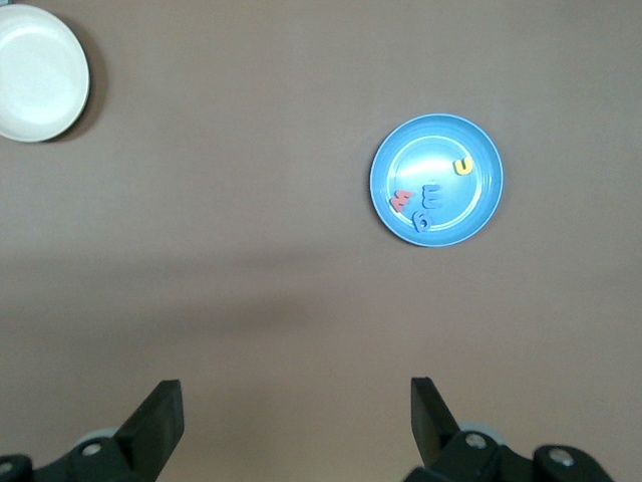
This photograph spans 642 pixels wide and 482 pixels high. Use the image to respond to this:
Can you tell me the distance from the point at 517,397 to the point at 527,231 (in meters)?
0.274

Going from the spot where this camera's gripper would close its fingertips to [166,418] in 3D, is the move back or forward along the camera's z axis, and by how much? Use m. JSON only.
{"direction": "back", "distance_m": 0.030}

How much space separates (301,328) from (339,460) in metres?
0.242

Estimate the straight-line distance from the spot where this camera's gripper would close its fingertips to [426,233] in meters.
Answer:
0.477

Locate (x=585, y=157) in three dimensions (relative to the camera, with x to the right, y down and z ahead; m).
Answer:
(0.401, -0.131, 0.588)

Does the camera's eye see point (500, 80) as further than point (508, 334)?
No

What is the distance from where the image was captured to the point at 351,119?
600 mm

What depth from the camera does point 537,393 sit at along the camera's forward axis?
2.078 ft

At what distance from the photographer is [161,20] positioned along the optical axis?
1.961ft

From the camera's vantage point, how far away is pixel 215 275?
63.8 cm

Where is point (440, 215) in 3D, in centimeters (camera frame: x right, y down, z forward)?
(18.3, -4.2, 60.3)

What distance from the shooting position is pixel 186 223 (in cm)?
63.0

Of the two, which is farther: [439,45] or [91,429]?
[91,429]

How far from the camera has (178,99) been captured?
1.998 ft

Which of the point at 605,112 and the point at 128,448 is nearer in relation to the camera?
the point at 128,448

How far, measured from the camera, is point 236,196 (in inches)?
24.47

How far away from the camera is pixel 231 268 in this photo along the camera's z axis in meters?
0.635

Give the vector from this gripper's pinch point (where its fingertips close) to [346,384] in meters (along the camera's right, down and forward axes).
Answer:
(0.050, 0.177, 0.484)

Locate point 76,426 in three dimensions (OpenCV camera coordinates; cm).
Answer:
(-43.5, 32.4, 67.9)

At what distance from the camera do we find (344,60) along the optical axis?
591 millimetres

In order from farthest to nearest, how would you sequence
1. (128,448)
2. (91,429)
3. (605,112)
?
1. (91,429)
2. (605,112)
3. (128,448)

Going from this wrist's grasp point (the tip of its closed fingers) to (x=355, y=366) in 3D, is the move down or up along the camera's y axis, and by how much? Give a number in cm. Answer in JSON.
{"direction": "down", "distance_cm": 14.5}

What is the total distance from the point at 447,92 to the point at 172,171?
449 mm

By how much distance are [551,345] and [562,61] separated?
44.1cm

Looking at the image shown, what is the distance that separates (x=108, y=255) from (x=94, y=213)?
0.239 feet

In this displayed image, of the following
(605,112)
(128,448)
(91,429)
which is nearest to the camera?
(128,448)

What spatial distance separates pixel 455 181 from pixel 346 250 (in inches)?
7.89
